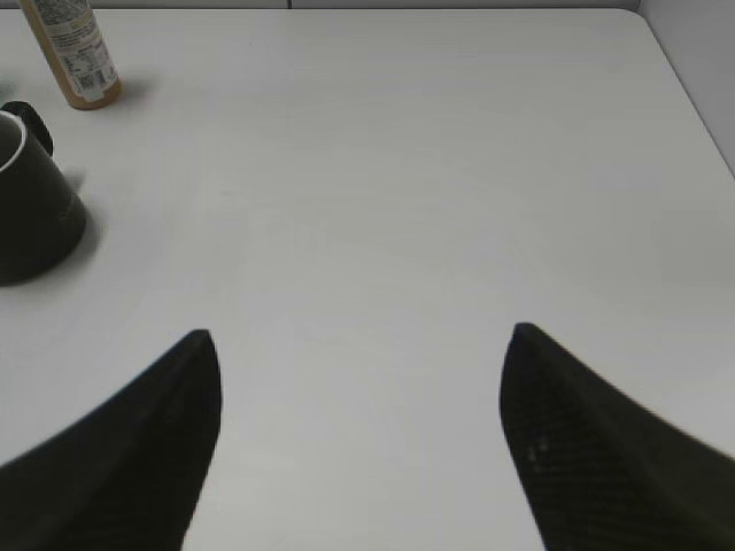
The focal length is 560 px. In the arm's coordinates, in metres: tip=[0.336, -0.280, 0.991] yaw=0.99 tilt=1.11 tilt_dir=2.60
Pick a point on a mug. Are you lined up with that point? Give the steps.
Mug: at (29, 214)
Where the gripper would land if lowered vertically: below the image
Offset right in the image ≈ -0.220 m
Offset up in the image ≈ 0.197 m
Image right, in the arm's axes = (cos(yaw), sin(yaw)) = (cos(0.99), sin(0.99)) = (0.549, 0.836)
Image up, in the arm's axes = (-sin(yaw), cos(yaw)) = (-0.836, 0.549)
Move = offset right × image right + offset up × image up = -0.220 × (0.549, 0.836) + 0.197 × (-0.836, 0.549) = (-0.285, -0.076) m
Target = tip + move = (0.336, -0.280) + (-0.285, -0.076) = (0.051, -0.356) m
Distance to move = √((-0.285)² + (-0.076)²) = 0.295 m
Lined up (within 0.02 m)? 0.295 ≥ 0.02, so no
